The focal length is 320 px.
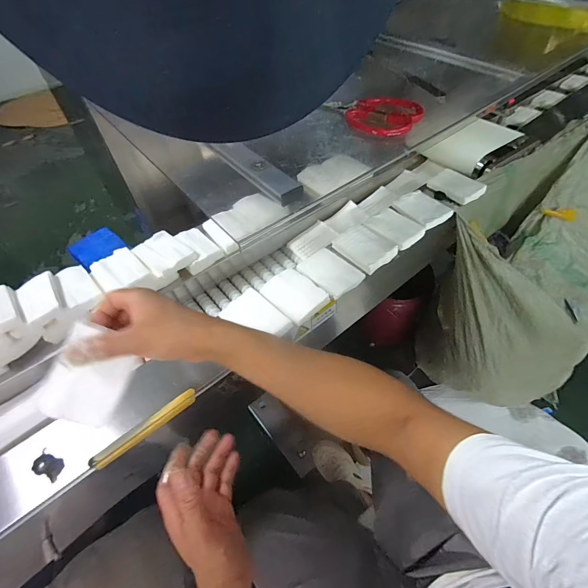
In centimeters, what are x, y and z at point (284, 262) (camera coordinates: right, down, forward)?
(-2.0, -6.7, 70.4)

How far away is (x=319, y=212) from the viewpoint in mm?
728

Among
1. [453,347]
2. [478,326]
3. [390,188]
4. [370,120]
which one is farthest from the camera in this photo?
[453,347]

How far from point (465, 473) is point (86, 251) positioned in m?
1.003

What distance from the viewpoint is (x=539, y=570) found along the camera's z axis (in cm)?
20.9

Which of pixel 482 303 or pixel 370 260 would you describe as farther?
pixel 482 303

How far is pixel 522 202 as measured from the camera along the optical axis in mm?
949

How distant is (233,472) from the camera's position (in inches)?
16.46

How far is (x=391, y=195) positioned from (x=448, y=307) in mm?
412

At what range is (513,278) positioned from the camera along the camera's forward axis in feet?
2.514

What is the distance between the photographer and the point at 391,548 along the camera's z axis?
52.5 centimetres

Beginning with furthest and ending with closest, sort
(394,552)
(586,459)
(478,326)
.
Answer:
(586,459)
(478,326)
(394,552)

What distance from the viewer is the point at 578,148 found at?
3.056 ft

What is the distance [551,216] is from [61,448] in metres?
1.360

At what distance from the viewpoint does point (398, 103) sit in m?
0.454

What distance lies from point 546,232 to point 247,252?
0.900m

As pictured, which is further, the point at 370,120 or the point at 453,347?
the point at 453,347

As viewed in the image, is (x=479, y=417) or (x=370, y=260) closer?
(x=370, y=260)

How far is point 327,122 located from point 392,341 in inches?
43.15

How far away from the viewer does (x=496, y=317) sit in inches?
33.51

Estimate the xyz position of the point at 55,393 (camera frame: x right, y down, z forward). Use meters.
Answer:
(-0.235, 0.098, 0.319)

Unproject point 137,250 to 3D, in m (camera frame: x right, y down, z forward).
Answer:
(-0.287, -0.080, 0.593)

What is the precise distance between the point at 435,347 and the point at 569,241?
55.6 centimetres
